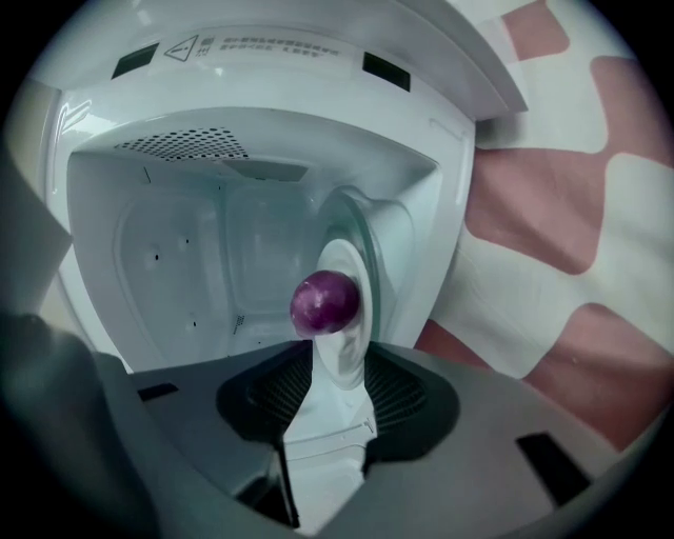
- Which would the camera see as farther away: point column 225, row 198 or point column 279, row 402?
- point column 225, row 198
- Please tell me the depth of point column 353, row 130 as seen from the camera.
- 49 mm
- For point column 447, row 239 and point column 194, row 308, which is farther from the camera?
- point column 194, row 308
